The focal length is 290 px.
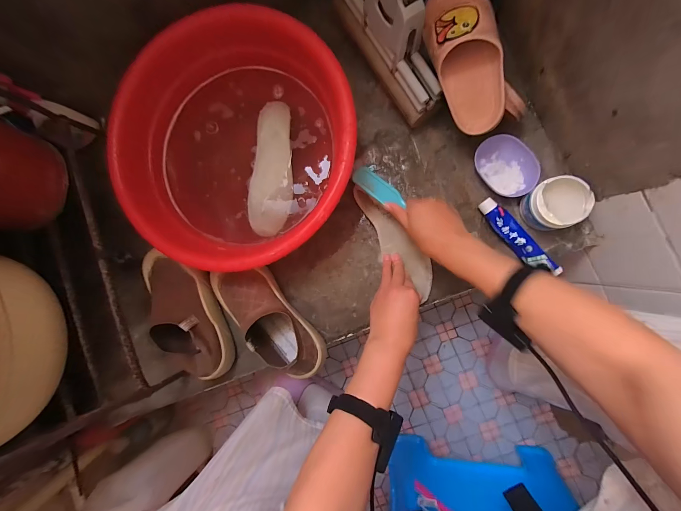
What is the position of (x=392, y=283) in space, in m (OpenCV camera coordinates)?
(0.083, 0.045, 0.462)

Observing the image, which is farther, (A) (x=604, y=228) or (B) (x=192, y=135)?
(B) (x=192, y=135)

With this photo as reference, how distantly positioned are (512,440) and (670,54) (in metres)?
0.71

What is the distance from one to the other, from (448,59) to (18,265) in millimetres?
724

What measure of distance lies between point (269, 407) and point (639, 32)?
0.68 metres

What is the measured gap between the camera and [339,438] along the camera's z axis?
0.31m

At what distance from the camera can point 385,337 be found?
40.1cm

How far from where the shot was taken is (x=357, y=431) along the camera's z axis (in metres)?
0.31

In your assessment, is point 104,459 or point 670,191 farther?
point 104,459

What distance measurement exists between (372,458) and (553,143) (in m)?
0.54

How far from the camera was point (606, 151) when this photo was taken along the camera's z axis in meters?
0.40

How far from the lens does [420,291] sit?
1.673 feet

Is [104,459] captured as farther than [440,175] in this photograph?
Yes

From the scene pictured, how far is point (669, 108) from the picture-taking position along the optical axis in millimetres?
304

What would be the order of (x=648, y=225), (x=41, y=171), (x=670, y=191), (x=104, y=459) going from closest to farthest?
(x=670, y=191)
(x=648, y=225)
(x=41, y=171)
(x=104, y=459)

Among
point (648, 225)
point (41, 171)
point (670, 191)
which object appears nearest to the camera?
point (670, 191)

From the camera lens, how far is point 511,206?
499mm

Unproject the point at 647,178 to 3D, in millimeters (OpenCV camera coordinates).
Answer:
(382, -96, 357)

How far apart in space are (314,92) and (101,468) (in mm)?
850

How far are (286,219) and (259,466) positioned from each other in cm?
37.6

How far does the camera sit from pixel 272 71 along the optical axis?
0.51 meters

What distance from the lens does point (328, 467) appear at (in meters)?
0.29

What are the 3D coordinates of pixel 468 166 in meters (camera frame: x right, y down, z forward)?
(0.224, -0.156, 0.503)
